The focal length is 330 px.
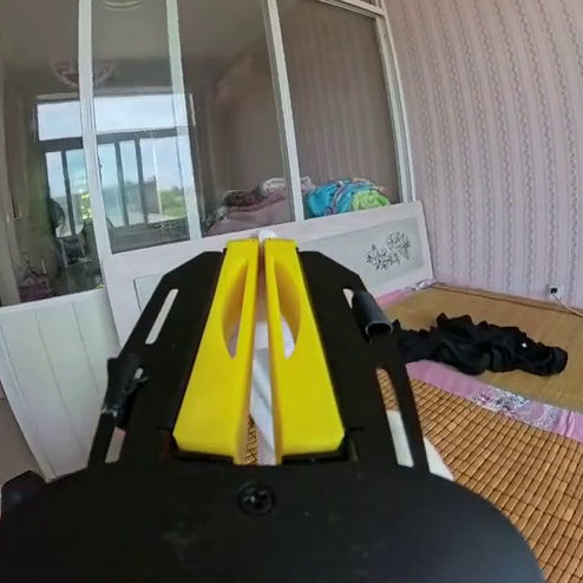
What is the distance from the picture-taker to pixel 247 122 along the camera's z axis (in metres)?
1.423

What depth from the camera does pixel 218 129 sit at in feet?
4.431

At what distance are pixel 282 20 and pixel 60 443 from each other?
2.403 metres

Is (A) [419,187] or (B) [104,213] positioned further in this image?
(A) [419,187]

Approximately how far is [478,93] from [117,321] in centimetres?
212.2

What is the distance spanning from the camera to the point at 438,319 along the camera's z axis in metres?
1.493

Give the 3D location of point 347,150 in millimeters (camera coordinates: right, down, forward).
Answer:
(354, -838, 1871)

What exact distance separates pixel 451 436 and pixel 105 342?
1.325 metres

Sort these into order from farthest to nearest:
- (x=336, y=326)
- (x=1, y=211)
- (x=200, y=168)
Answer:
(x=200, y=168) → (x=1, y=211) → (x=336, y=326)

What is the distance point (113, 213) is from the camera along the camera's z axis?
115.9 centimetres

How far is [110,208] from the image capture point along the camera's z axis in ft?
3.754

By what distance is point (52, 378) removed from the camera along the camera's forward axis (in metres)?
1.196

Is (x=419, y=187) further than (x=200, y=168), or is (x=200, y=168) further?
(x=419, y=187)

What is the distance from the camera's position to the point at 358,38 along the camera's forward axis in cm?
167.6

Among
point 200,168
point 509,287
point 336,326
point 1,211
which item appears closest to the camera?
point 336,326

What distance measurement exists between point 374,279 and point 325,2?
1.651m

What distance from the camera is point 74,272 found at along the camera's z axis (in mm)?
1188

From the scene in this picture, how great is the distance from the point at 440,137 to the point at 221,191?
54.13 inches

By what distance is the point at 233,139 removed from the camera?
4.609ft

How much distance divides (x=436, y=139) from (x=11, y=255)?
7.606ft

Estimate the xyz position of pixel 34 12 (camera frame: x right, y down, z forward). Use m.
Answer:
(-1.005, -1.076, 0.736)

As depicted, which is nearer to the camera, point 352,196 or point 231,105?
point 231,105

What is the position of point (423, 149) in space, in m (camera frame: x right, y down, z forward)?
(0.861, -0.872, 1.903)
